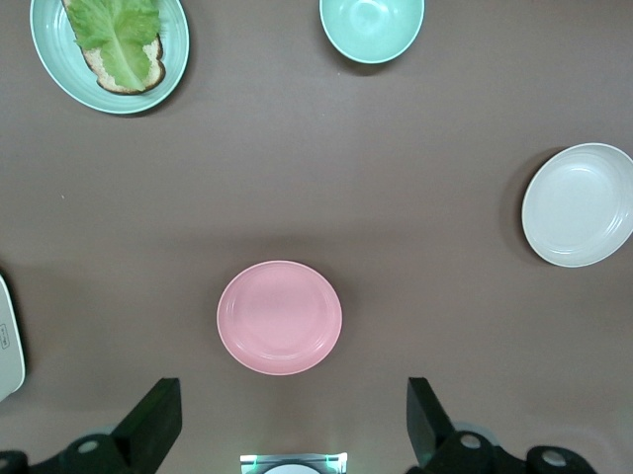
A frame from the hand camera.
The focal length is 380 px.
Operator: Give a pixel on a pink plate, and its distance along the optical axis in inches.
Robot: (281, 317), 24.9 in
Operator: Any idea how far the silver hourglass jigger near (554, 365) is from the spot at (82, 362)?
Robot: not in the image
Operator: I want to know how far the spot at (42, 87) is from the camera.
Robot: about 20.8 in
